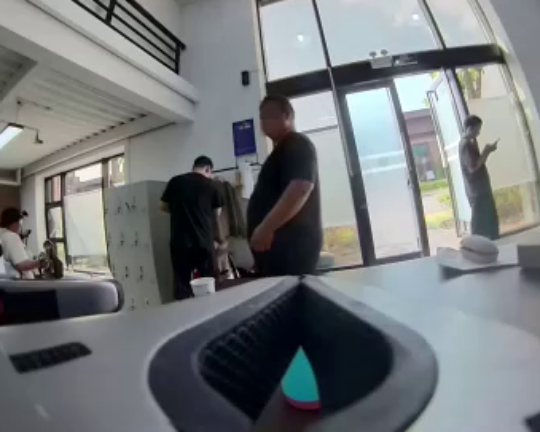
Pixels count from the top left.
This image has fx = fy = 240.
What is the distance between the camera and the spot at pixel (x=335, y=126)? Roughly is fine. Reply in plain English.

Close to 2.7 metres.

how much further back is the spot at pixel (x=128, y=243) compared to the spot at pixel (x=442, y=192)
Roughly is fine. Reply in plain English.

It's 0.4 metres deeper.

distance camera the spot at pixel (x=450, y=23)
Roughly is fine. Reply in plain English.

The depth is 2.0 metres.

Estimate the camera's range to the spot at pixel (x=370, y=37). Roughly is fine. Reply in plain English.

I'd estimate 2.4 metres.

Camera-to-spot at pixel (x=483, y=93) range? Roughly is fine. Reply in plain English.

About 2.0 metres.

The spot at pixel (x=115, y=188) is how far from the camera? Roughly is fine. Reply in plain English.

3.1 metres from the camera.

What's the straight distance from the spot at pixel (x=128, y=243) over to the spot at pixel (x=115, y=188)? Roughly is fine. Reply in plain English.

roughly 0.8 metres

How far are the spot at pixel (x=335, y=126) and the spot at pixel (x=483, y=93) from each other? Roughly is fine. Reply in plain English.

roughly 2.0 metres

